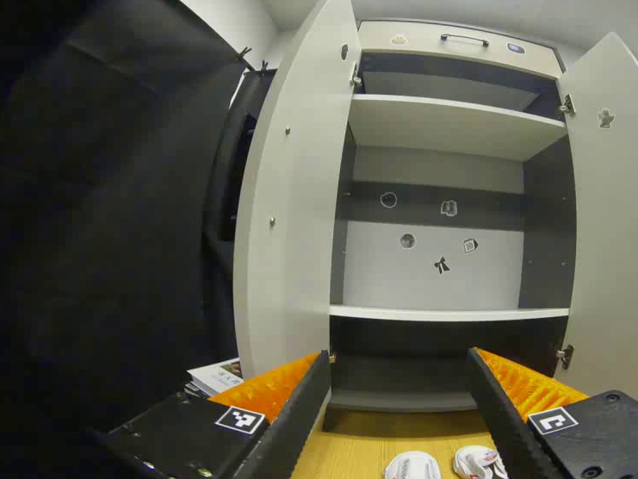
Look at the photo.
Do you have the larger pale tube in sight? No
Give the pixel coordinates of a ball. Not visible
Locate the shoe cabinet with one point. (453, 128)
